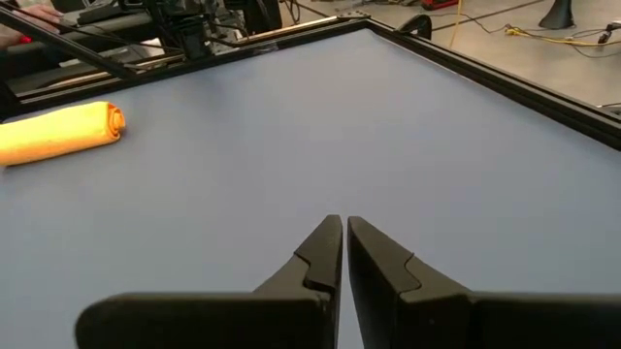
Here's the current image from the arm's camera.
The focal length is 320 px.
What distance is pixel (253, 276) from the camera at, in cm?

Around 23.8 centimeters.

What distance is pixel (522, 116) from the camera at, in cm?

Around 36.1 centimeters.

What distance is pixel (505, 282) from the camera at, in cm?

Around 20.0 centimeters.

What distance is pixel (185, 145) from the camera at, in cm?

Around 42.7 centimeters.

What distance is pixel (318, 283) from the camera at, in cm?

Around 6.1 centimeters.

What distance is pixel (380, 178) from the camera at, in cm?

Around 31.0 centimeters.

